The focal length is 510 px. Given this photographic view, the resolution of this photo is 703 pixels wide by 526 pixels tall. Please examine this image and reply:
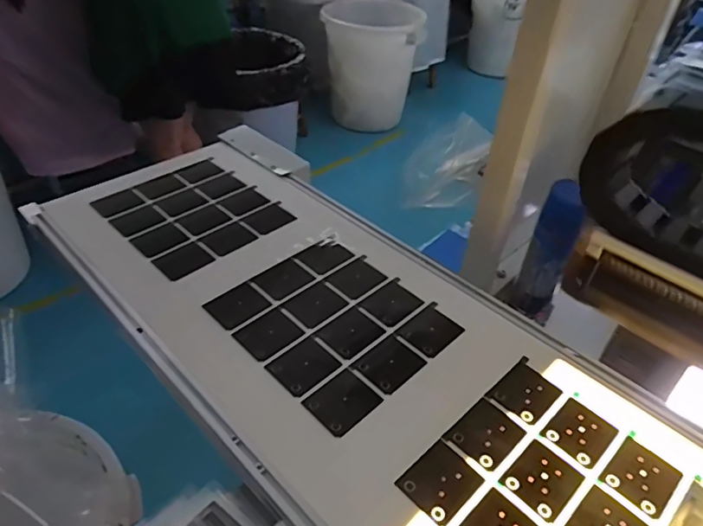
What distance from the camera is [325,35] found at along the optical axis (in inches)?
93.77

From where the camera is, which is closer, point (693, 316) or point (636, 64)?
point (693, 316)

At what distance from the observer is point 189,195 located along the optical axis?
2.610 feet

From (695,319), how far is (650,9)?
586 mm

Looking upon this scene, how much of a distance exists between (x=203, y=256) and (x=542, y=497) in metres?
0.507

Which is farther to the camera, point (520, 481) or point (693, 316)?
point (520, 481)

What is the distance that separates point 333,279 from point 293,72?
4.687 ft

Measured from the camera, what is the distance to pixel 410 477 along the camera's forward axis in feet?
1.490

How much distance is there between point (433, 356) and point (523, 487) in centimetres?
16.3

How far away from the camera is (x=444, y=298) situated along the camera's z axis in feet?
2.061

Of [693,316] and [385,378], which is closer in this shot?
[693,316]

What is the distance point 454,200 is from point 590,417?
38.8 cm

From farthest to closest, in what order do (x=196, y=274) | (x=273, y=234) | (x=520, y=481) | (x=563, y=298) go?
(x=563, y=298), (x=273, y=234), (x=196, y=274), (x=520, y=481)

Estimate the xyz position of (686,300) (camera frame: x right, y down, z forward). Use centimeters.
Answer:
(24.5, 2.8, 37.0)

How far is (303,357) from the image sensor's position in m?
0.552

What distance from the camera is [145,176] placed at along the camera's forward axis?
2.776 ft

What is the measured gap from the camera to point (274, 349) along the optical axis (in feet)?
1.846

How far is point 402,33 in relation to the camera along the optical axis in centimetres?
240.0

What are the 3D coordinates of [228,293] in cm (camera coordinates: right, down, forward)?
(-15.2, 3.8, 62.7)

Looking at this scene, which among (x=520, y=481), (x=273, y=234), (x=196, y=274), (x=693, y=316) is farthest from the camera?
(x=273, y=234)

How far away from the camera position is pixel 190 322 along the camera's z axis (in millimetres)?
602

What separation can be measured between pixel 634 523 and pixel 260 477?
0.325 m

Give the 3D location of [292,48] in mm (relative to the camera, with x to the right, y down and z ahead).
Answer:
(-254, -917, 2167)
